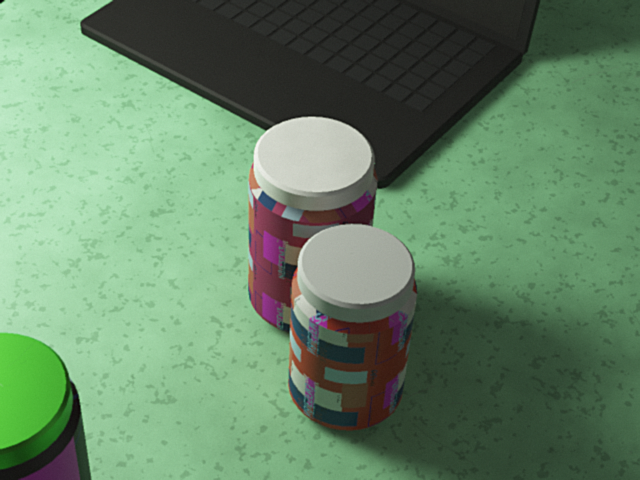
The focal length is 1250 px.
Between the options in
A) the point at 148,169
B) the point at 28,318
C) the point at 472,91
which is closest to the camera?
the point at 28,318

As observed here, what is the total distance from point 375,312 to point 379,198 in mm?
235

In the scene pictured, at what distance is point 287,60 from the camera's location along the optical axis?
1.000 meters

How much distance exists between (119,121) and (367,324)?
349 mm

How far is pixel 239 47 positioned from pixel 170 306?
0.901 feet

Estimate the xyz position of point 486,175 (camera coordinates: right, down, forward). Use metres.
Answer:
(0.124, -0.048, 0.930)

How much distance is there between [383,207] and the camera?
0.900 metres

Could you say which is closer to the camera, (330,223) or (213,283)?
(330,223)

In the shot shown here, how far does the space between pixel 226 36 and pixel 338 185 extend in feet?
1.093

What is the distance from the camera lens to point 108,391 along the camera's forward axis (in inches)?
30.38

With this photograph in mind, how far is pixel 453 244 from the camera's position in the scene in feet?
2.876

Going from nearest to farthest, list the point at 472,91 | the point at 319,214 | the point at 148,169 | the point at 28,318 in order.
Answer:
the point at 319,214, the point at 28,318, the point at 148,169, the point at 472,91

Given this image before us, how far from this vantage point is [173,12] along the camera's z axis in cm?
103.9

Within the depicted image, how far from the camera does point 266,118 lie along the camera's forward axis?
94.7cm

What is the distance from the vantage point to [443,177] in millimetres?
926

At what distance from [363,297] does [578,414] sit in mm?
183

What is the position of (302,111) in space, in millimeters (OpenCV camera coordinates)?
(-13, -98, 955)

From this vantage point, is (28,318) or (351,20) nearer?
(28,318)

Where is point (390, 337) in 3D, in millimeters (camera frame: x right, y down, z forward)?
(40, 55, 700)

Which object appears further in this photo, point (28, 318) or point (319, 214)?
point (28, 318)

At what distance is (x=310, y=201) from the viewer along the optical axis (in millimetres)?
725

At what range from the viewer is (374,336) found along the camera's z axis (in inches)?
27.27

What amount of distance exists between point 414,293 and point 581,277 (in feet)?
0.639
